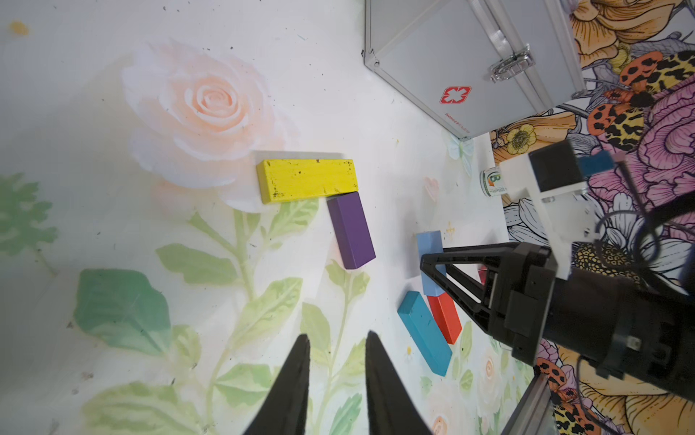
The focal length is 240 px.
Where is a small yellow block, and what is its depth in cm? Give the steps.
Location: (290, 180)
Edges: (305, 159), (309, 198)
Size in the image = sqrt((309 - 305)^2 + (198 - 159)^2) = 39 px
Real size ≈ 2.9 cm
Depth = focal length * real size / size in the image = 240 * 2.9 / 39 = 17.8 cm
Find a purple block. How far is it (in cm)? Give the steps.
Location: (346, 210)
Edges: (342, 195), (361, 265)
Size in the image = sqrt((361 - 342)^2 + (265 - 195)^2) = 73 px
Real size ≈ 6.0 cm
Depth = focal length * real size / size in the image = 240 * 6.0 / 73 = 19.7 cm
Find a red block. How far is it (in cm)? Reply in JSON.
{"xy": [442, 305], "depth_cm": 28.9}
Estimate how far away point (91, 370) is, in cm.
11.5
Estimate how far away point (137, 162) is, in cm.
13.8
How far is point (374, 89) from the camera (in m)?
0.296
